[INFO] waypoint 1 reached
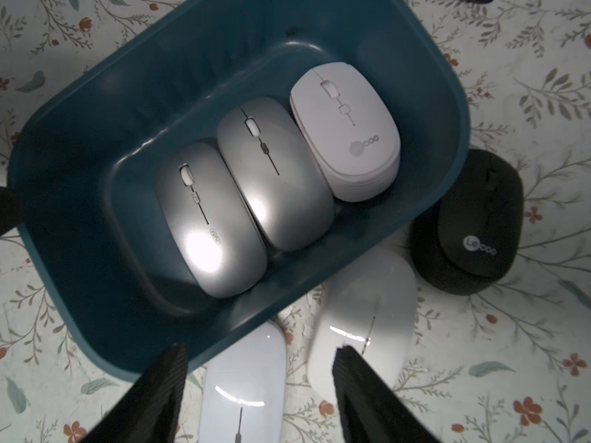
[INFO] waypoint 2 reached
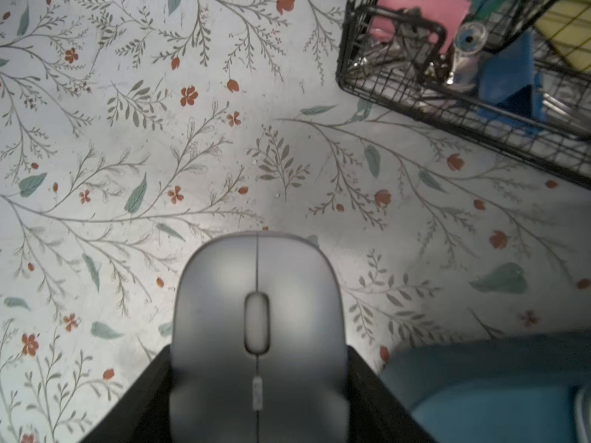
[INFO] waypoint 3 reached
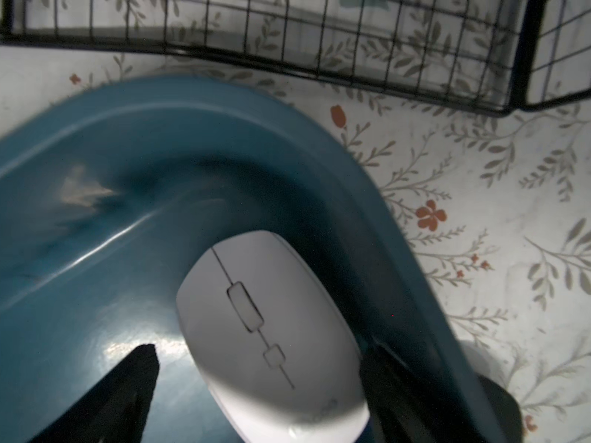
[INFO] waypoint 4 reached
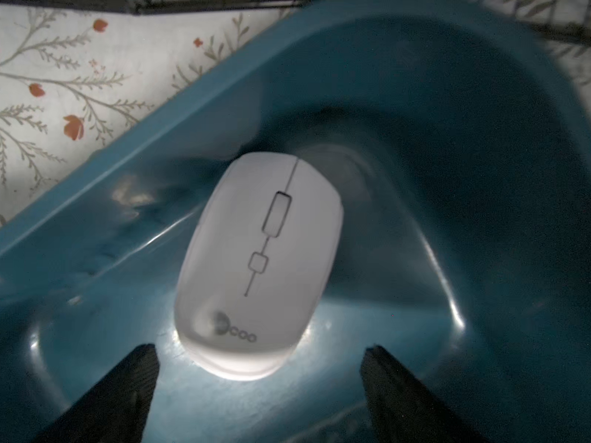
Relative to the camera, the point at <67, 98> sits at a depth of 108 mm.
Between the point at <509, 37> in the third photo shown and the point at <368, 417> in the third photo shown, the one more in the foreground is the point at <368, 417> in the third photo shown.
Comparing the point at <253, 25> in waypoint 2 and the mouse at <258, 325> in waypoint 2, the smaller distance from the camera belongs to the mouse at <258, 325> in waypoint 2.
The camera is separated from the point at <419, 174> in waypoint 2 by 189 mm.
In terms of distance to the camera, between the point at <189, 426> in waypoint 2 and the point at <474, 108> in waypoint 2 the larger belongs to the point at <474, 108> in waypoint 2.
